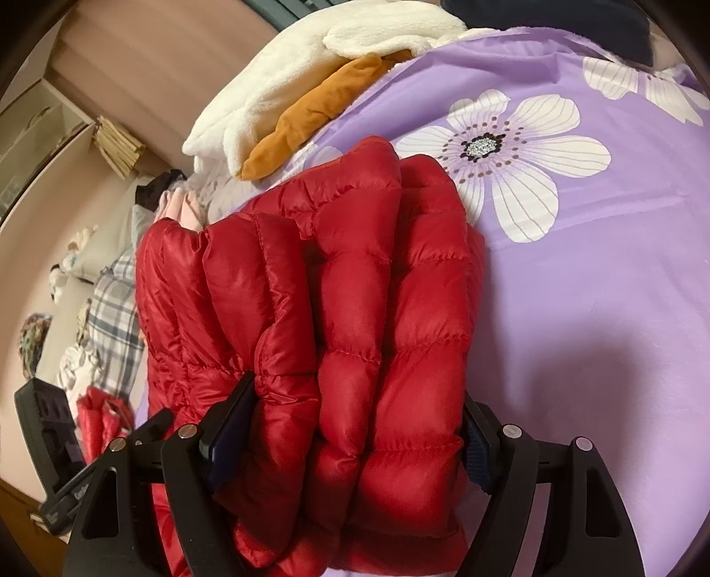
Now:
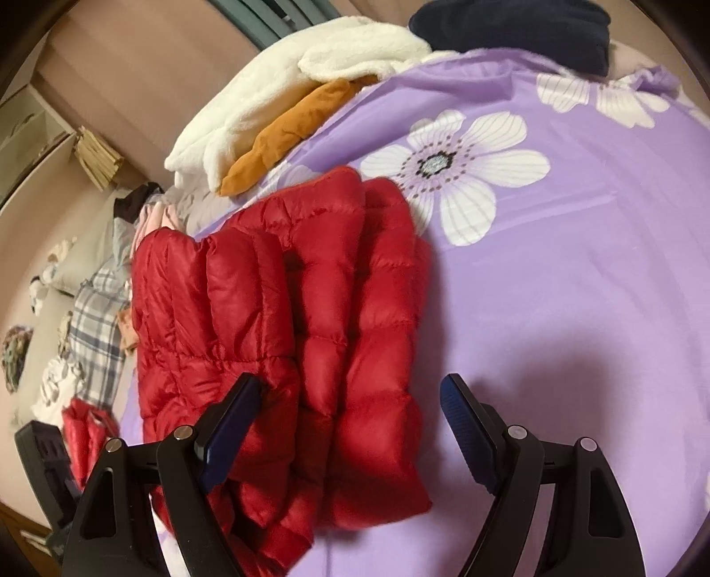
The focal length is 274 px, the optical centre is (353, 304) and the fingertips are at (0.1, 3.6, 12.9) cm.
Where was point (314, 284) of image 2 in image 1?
[338, 281]
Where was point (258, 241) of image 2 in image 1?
[265, 230]
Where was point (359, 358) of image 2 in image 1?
[395, 385]
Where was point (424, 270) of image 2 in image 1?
[478, 269]
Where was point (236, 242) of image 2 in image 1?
[239, 233]
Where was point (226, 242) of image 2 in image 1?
[226, 235]
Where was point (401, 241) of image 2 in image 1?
[451, 226]
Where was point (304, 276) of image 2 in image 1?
[326, 271]
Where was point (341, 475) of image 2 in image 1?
[363, 526]
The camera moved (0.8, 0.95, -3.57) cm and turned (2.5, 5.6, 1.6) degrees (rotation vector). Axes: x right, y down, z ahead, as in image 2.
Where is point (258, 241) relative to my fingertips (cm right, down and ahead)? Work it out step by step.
In image 1: (265, 230)
Lens distortion: too large to triangulate
Depth by eye ≈ 13.2 cm
Right of the camera ≈ -4.9 cm
Down from the camera ≈ -3.3 cm
From the fingertips = (right, down, depth) - fingertips = (-4.9, -3.3, 13.2) - (0.1, 3.6, 12.9) = (-5.0, -6.9, 0.3) cm
Would the fingertips close on that exact spot? no
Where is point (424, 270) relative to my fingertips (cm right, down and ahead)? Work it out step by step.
In image 1: (478, 269)
Lens distortion: too large to triangulate
Depth by eye ≈ 17.1 cm
Right of the camera = (x - centre x) * depth / focal length = (424 - 353) * 17.1 / 274 = 4.4 cm
Down from the camera = (y - centre y) * depth / focal length = (270 - 304) * 17.1 / 274 = -2.1 cm
From the fingertips = (right, down, depth) - fingertips = (4.4, -2.1, 17.1) - (0.1, 3.6, 12.9) = (4.3, -5.7, 4.2) cm
Would the fingertips close on that exact spot? no
